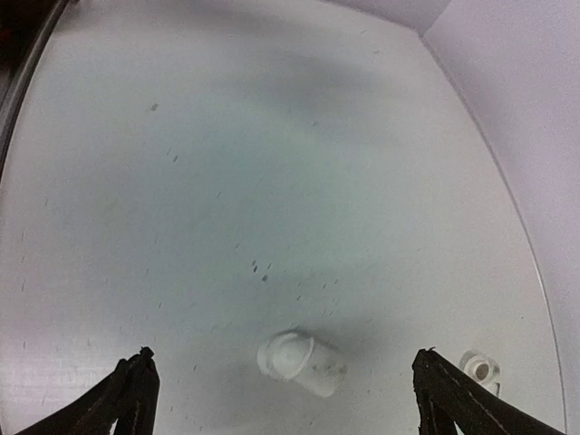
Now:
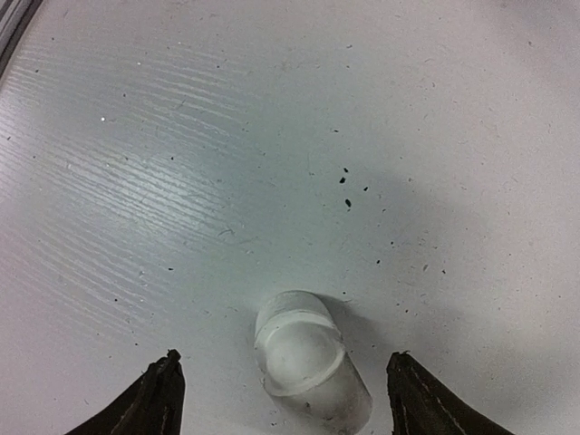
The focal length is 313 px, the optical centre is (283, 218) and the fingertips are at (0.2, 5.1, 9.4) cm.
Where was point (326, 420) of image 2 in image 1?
[328, 369]
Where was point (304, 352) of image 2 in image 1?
[295, 347]
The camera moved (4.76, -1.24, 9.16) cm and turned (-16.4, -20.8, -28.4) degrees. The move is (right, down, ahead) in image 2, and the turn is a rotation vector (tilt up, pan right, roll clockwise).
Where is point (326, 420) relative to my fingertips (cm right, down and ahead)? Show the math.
In image 1: (328, 369)
Lens distortion: too large to triangulate
Estimated depth ~ 9.3 cm
Right of the camera ~ 1.5 cm
Down from the camera ~ 7.1 cm
Offset = (right, down, depth) - fingertips = (1.5, 7.1, 9.3) - (0.2, 5.1, 9.4) = (1.3, 2.0, -0.1) cm
If I closed now, would that point be between the fingertips? maybe
